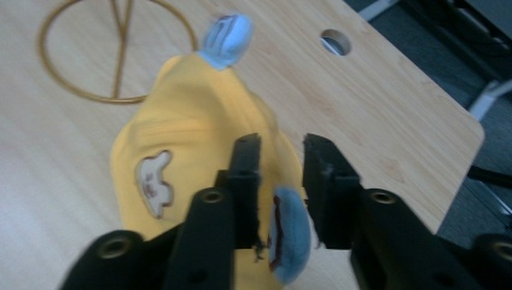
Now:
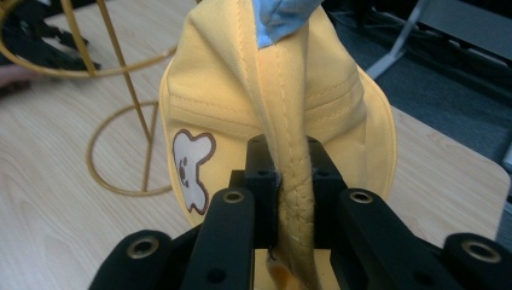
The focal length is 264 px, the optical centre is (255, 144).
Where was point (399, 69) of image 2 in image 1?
[390, 18]
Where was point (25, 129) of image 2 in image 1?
out of view
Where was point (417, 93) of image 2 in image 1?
[401, 46]
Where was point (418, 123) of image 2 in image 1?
[415, 69]
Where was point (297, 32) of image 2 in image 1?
moved
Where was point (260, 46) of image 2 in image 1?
moved
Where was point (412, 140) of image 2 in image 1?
[407, 85]
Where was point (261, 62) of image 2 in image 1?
moved
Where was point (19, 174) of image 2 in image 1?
out of view
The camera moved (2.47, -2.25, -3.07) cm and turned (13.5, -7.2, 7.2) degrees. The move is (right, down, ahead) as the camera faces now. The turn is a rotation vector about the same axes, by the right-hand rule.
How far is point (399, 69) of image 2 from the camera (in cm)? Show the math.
Match in image 1: (390, 18)
Lens distortion: small
Corrected for the turn = (390, 18) rotated by (-13.5, 7.2, -7.2) degrees = (407, 65)
Parallax in x = 407 − 399 = 8 px, too small to triangulate
Depth by eye ≈ 151.9 cm
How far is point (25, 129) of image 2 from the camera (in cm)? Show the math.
Match in image 1: out of view, so can't triangulate
Depth by eye ≈ 35.7 cm
